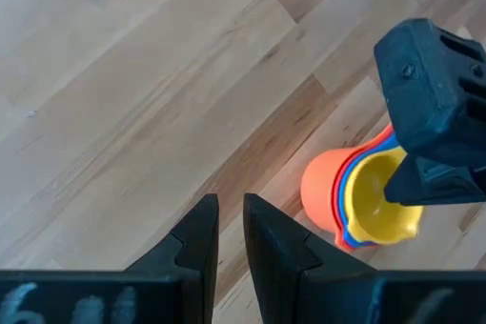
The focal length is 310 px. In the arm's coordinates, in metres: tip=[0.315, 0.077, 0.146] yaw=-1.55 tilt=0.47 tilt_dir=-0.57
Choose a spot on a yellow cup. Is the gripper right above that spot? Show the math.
Yellow cup: at (375, 195)
Spot straight below the gripper: (168, 184)
Error right in the image ≈ 0.172 m
Error up in the image ≈ -0.011 m
Image right, in the arm's axes = (cos(yaw), sin(yaw)) = (cos(-1.55), sin(-1.55)) = (0.021, -1.000)
Image up, in the arm's axes = (-sin(yaw), cos(yaw)) = (1.000, 0.021)
Move = error right × image right + error up × image up = 0.172 × (0.021, -1.000) + (-0.011) × (1.000, 0.021) = (-0.007, -0.172) m
Target = tip + move = (0.315, 0.077) + (-0.007, -0.172) = (0.308, -0.095) m
Length of the move = √((-0.007)² + (-0.172)²) = 0.172 m
Lined up (within 0.02 m)? 0.172 ≥ 0.02, so no
